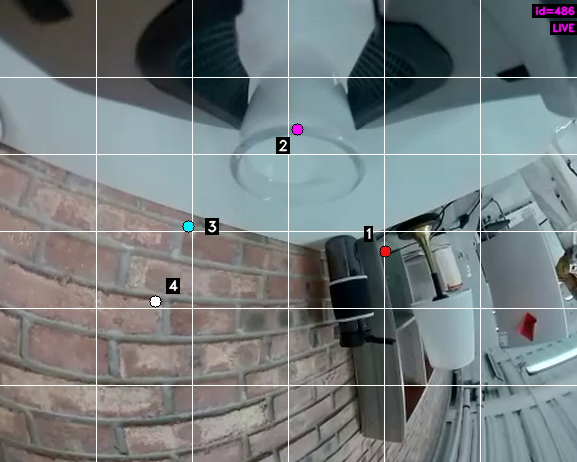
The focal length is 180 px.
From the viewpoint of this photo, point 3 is 294 millimetres away.
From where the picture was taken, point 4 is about 222 millimetres away.
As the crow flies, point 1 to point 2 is 724 millimetres.
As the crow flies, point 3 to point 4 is 128 millimetres.
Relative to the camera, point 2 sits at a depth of 58 millimetres.
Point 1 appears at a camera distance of 666 millimetres.
